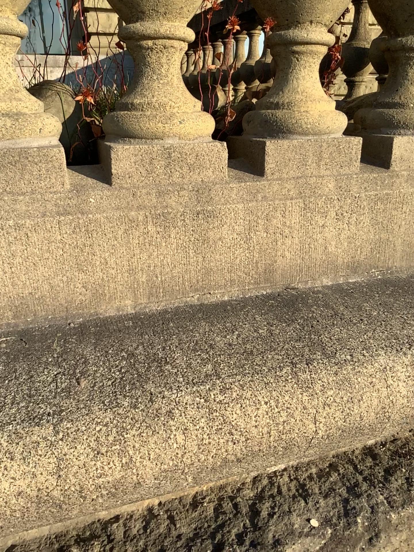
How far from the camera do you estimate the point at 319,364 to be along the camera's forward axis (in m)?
0.64

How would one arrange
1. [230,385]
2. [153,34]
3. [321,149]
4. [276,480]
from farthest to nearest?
1. [321,149]
2. [276,480]
3. [153,34]
4. [230,385]

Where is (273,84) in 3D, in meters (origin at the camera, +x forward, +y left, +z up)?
(0.83, -0.12, 0.34)

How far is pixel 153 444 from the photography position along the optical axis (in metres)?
0.54

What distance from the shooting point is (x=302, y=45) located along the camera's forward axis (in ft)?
2.57

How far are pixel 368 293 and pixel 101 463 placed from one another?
545 millimetres

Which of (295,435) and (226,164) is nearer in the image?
(295,435)

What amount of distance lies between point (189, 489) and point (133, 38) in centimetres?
66

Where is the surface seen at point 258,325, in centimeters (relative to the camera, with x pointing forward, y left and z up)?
(72, -8, -9)

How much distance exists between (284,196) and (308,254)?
0.39 feet

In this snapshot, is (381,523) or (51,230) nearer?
(51,230)

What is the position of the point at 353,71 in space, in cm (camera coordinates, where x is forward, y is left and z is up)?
(225, -72, 97)

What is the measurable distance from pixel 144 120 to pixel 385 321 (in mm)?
499

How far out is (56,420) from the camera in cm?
53

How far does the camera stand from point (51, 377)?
0.59 metres

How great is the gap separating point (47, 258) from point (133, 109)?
27cm

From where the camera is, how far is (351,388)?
63cm

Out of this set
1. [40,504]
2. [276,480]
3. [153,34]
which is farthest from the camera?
[276,480]

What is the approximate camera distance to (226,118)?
3.10 feet

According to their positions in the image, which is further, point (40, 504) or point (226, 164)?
point (226, 164)

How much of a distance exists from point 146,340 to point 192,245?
17cm

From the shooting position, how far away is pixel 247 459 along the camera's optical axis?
1.95 feet

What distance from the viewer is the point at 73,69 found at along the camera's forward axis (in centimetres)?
86
